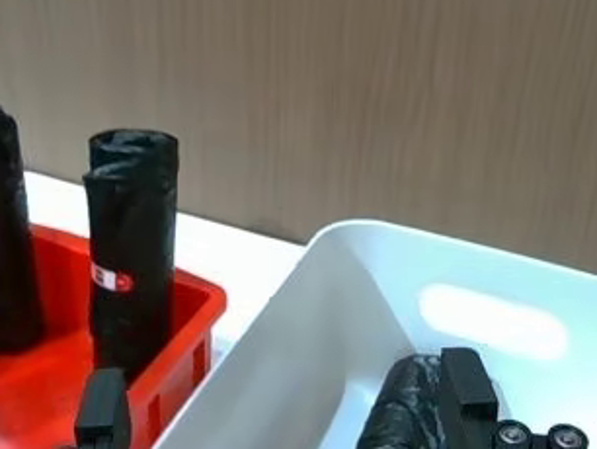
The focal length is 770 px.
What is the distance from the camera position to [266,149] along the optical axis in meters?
0.585

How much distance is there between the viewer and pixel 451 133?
1.713 feet

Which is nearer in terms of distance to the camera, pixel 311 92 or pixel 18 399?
pixel 18 399

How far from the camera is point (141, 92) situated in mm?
602

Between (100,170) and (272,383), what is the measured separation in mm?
137

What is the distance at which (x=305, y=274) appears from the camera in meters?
0.410

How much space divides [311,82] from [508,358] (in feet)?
0.750

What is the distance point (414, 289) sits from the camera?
438 millimetres

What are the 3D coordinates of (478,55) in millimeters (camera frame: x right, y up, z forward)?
(115, 108, 487)

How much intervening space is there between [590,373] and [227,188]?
30.9 centimetres

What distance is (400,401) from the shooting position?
0.411 metres

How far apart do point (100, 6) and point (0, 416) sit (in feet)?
1.004

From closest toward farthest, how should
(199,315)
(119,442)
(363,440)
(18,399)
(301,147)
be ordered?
(119,442) < (363,440) < (199,315) < (18,399) < (301,147)

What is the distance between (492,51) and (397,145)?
9.7 centimetres

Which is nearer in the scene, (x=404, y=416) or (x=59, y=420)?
(x=404, y=416)

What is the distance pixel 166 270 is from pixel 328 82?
19.3 cm

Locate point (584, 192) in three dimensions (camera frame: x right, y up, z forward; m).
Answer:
(0.186, 0.022, 0.508)

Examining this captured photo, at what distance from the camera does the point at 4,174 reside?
1.409 ft

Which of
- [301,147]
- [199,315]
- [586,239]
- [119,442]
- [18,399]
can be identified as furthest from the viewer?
[301,147]

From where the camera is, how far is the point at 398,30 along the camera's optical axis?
19.61 inches

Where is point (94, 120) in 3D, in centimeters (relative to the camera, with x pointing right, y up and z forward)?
(-17.1, 8.8, 63.4)

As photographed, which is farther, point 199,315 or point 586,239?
point 586,239

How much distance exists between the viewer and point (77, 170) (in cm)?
67.0
